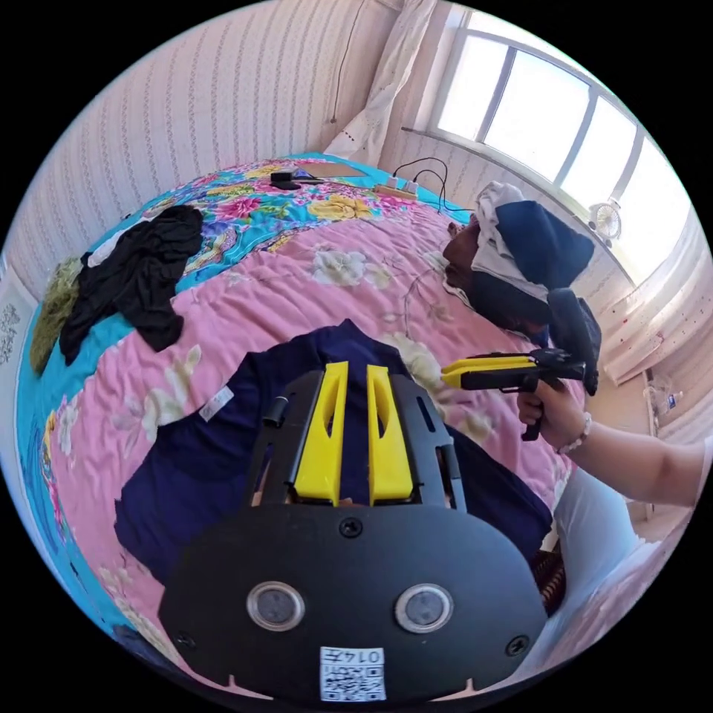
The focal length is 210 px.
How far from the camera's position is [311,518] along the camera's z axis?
4.7cm

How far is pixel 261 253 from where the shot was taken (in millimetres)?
423

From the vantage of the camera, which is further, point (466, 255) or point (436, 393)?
point (466, 255)

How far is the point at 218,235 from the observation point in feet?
1.481

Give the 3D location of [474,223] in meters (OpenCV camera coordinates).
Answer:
(0.323, -0.393, 0.460)

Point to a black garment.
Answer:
(141, 275)

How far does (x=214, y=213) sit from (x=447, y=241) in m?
0.800

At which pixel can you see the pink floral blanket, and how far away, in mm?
[297, 297], 357 mm

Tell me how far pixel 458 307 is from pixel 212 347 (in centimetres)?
48.4

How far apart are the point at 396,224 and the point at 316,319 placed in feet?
1.593

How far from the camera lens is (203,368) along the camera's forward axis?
26.6 cm

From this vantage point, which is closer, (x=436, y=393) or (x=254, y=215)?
(x=436, y=393)

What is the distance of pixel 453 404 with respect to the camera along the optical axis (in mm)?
317

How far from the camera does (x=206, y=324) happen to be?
0.297 m

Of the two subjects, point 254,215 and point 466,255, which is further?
point 254,215

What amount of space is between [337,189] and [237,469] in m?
0.971

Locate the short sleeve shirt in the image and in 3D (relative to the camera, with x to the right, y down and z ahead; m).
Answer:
[186, 468], at (-0.237, 0.143, 0.203)

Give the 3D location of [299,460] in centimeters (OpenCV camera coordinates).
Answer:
(-2.2, 3.5, 6.8)

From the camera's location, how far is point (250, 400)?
0.866 feet

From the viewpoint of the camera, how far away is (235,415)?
25.2cm
